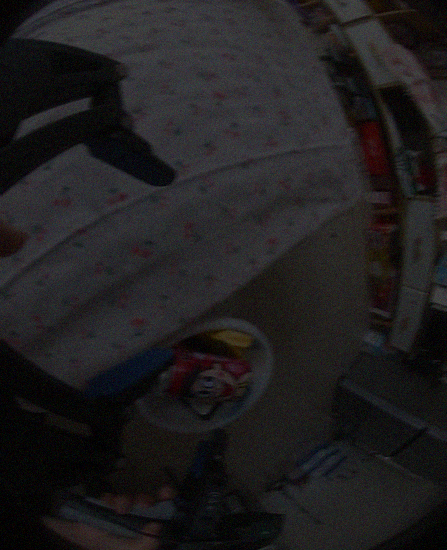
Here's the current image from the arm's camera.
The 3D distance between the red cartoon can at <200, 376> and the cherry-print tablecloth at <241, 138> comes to 22.1cm.
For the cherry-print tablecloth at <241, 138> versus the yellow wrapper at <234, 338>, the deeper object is the yellow wrapper.
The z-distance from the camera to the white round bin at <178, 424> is 22.8cm.
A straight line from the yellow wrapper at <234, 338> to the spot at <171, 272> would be 10.2cm long.
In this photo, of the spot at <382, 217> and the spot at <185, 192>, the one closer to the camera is the spot at <185, 192>.
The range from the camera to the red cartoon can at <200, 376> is 17.3cm.
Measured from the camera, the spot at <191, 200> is 16.1cm away.
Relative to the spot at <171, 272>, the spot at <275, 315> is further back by 53.1cm.
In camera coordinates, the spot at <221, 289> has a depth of 19.8cm.
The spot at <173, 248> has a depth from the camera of 16.4cm.
